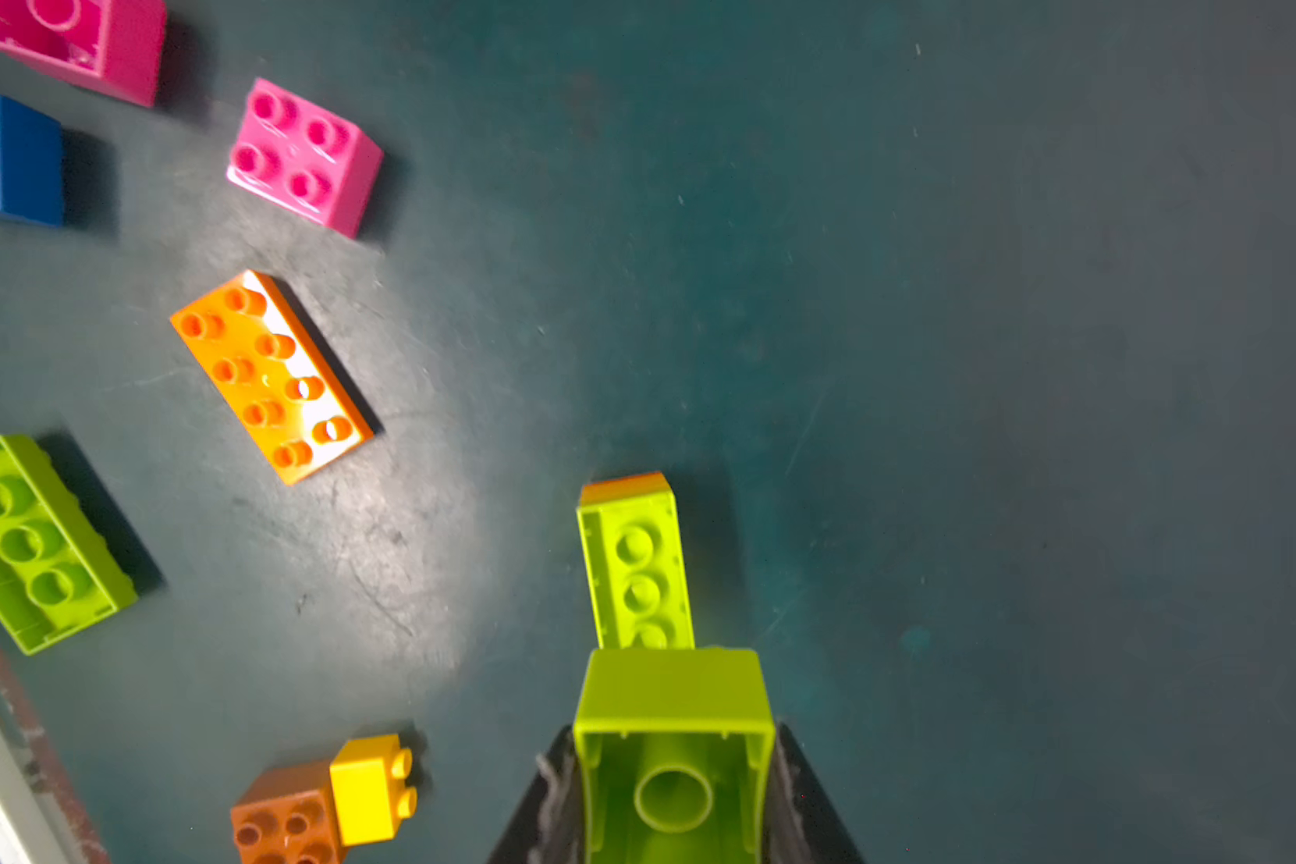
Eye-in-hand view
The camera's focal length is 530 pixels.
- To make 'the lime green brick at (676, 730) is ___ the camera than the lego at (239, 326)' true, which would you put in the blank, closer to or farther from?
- Closer to.
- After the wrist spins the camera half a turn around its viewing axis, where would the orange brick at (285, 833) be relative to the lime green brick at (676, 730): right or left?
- Right.
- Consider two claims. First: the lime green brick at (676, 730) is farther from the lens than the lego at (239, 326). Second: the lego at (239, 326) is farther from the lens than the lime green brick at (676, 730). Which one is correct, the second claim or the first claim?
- The second claim.
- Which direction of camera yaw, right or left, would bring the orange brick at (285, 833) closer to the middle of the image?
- Left.
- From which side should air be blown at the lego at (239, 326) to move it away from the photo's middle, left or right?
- Right.
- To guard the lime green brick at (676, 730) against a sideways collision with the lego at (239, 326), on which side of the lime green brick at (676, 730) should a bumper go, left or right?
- Left.
